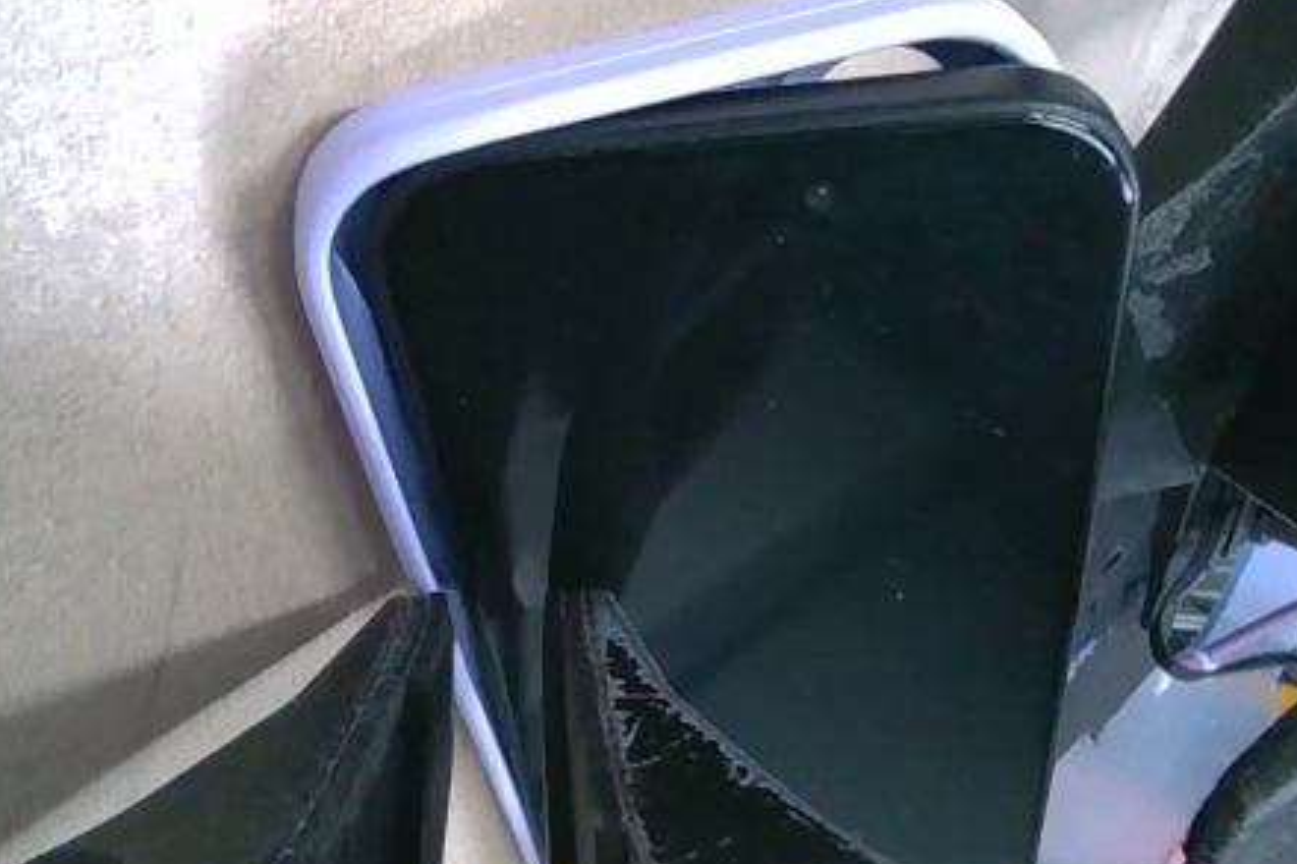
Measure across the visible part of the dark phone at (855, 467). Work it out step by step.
Real size ≈ 7.1 cm
Edge pixels: (420, 467), (1095, 467)
Size in the image = 1095 - 420 = 675 px
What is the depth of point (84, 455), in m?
0.119
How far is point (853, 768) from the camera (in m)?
0.160
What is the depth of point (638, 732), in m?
0.097
